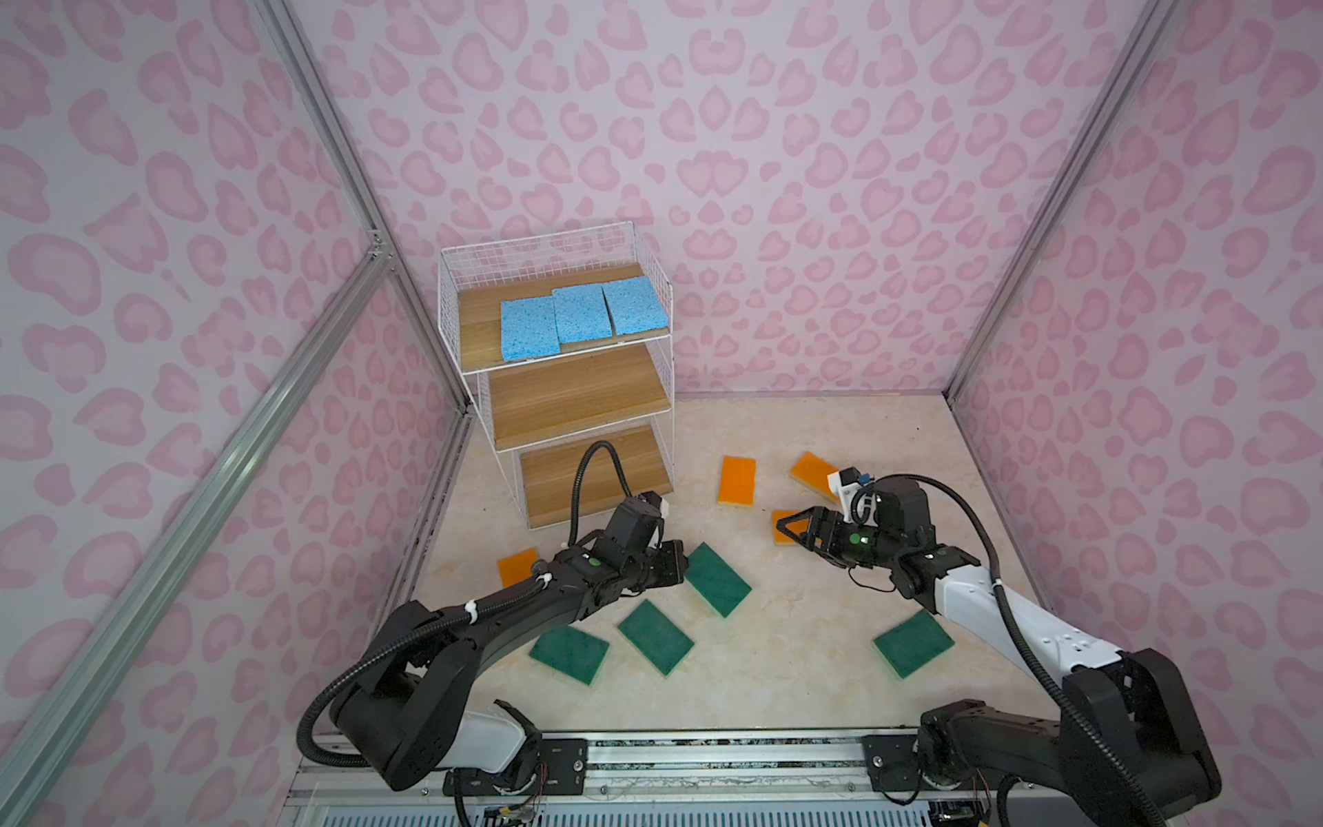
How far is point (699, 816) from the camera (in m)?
0.714
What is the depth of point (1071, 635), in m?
0.482
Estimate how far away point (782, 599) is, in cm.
91.4
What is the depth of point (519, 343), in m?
0.700
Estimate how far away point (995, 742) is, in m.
0.571
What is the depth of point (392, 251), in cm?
95.1
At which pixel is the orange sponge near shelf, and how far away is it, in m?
(737, 476), 1.073 m
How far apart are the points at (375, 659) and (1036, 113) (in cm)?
113.3
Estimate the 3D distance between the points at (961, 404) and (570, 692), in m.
1.071
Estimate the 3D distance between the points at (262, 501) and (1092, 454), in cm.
128.1
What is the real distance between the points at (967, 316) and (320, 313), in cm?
122.0
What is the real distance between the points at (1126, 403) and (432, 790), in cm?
119.1
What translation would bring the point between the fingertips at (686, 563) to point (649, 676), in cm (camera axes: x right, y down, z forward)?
-6.1, 17.4, -3.8
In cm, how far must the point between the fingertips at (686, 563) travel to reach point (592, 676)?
23.1
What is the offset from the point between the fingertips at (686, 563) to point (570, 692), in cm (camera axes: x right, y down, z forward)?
-18.5, 19.4, -5.2
